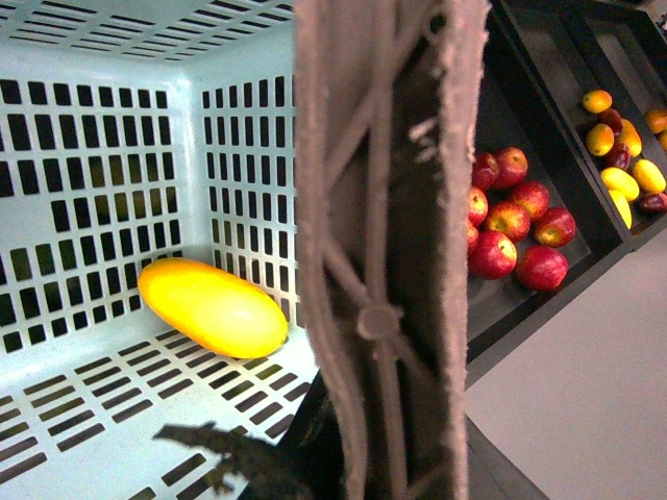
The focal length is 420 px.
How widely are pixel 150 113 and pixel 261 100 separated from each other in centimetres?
9.1

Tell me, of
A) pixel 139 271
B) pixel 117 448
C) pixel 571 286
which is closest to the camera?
pixel 117 448

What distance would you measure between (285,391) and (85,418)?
0.12m

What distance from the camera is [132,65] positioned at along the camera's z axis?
27.9 cm

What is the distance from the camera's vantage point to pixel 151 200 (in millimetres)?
311

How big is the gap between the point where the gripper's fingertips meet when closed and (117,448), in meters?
0.20

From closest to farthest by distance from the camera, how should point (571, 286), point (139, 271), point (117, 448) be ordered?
point (117, 448), point (139, 271), point (571, 286)

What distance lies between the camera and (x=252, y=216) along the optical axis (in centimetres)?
30.0

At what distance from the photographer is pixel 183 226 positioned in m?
0.33

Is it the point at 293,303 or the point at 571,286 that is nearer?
the point at 293,303

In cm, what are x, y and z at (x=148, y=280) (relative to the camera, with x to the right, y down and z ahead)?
(-13.1, 1.8, 29.5)

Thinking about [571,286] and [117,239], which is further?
[571,286]

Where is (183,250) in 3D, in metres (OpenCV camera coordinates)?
(-0.120, -0.004, 0.335)

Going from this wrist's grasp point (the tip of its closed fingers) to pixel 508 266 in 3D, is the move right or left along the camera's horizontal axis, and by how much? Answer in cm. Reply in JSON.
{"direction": "right", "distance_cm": 26.3}

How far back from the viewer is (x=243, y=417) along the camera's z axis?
0.814 feet

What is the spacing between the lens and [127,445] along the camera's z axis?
22.8 centimetres

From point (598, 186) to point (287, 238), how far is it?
81.1cm

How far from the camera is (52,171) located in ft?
0.86

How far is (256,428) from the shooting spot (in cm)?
24.0

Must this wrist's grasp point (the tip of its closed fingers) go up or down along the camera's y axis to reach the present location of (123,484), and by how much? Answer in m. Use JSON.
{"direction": "down", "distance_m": 0.094}

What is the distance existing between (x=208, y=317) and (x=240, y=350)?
31 millimetres

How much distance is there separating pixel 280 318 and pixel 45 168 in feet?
0.59

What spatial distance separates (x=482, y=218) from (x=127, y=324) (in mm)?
538

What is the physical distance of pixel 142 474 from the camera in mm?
212

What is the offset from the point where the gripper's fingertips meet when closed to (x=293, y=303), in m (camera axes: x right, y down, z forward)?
(-0.037, 0.013, 0.195)

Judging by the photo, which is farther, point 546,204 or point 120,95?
point 546,204

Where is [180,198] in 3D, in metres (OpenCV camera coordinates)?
(-0.119, -0.045, 0.325)
